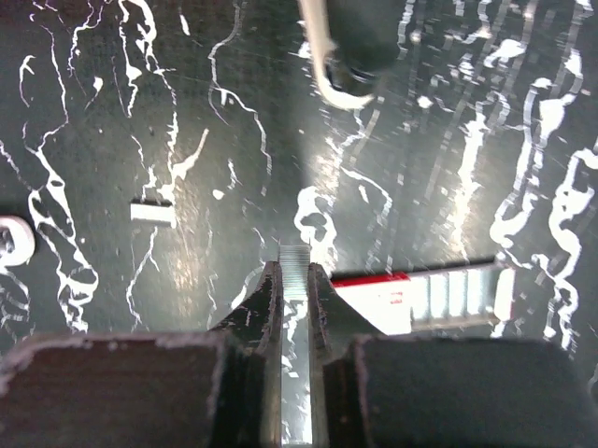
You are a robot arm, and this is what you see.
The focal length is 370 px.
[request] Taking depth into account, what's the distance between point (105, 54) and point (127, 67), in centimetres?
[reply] 1.3 cm.
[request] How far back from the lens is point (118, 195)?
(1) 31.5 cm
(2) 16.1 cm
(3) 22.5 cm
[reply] 3
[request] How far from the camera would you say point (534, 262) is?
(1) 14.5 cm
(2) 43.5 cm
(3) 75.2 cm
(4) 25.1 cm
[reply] 4
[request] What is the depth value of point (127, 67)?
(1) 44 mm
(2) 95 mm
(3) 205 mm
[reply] 3
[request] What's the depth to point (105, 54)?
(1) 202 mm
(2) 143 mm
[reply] 1
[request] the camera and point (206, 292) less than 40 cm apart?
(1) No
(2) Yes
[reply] 2
